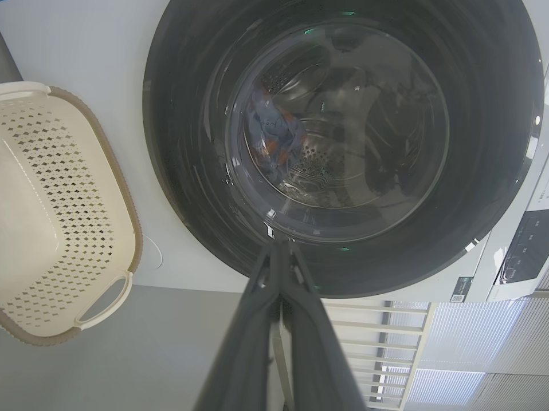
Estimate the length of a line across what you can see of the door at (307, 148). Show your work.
Physical size ≈ 44.2 cm
Opposite edges: (148, 148), (526, 148)
Size in pixels = 526 − 148 = 378 px
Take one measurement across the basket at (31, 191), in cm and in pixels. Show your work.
Physical size ≈ 29.1 cm
Opposite edges: (31, 82), (31, 344)
Size in pixels = 344 − 82 = 262 px
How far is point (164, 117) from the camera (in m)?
0.34
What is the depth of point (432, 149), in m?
0.35
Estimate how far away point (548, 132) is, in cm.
31.8
